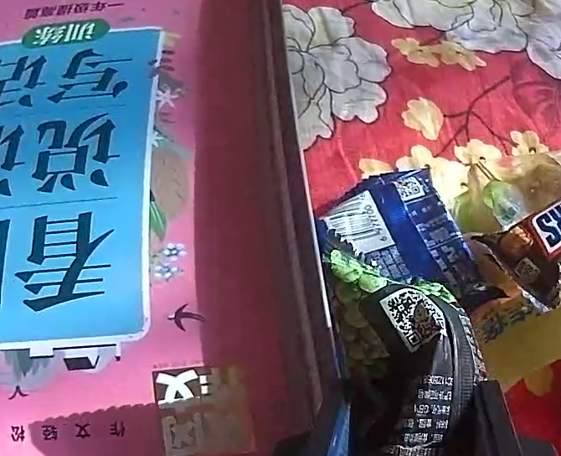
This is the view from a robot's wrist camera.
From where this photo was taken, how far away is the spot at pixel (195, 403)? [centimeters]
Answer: The spot at pixel (195, 403) sits about 16.6 centimeters away.
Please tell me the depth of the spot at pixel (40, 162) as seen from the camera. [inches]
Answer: Somewhere near 8.2 inches.
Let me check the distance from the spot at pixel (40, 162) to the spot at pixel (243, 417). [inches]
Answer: approx 5.4 inches
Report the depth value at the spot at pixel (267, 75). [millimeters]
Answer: Close to 236 millimeters.
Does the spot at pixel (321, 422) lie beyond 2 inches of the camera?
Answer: Yes.
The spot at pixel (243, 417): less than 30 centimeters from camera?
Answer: Yes.
